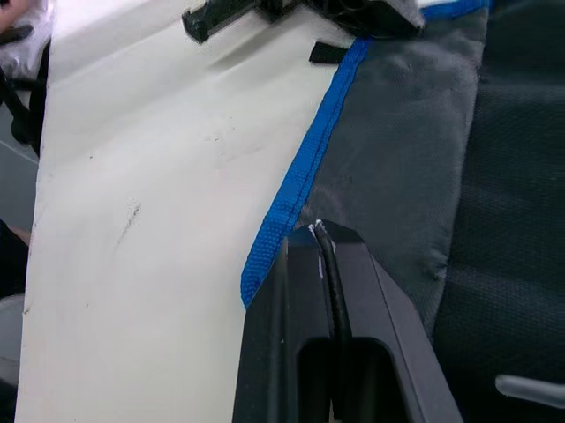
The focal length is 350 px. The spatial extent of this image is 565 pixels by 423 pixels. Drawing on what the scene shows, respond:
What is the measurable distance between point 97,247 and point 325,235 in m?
0.10

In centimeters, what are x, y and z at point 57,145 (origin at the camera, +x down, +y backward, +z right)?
(-3.5, -18.9, -12.3)

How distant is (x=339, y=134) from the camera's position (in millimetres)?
127

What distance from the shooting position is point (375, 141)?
0.12 meters

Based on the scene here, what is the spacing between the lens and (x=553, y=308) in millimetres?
78

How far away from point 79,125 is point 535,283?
0.22m

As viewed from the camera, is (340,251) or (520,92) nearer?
(340,251)

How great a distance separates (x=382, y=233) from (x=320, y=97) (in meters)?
0.07

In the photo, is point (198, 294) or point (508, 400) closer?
point (508, 400)

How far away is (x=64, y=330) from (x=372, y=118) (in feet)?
0.43

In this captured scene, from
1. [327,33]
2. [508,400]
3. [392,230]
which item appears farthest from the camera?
[327,33]

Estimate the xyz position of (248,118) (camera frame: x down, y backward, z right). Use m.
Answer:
(-0.039, -0.148, -0.014)

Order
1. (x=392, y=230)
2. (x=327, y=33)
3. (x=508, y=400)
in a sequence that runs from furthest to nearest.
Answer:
(x=327, y=33) > (x=392, y=230) > (x=508, y=400)

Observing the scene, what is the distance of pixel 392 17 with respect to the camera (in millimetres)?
140

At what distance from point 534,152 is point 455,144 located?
21mm

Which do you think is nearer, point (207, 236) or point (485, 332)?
point (485, 332)

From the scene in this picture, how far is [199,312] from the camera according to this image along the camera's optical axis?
10.5 cm

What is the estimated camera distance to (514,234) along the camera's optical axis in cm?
9.0

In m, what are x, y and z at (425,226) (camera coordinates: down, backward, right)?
(0.005, -0.097, 0.040)

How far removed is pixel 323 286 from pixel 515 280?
5.3cm

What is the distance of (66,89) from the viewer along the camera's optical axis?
0.23 m

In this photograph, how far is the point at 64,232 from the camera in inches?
5.76

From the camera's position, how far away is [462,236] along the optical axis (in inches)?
3.66
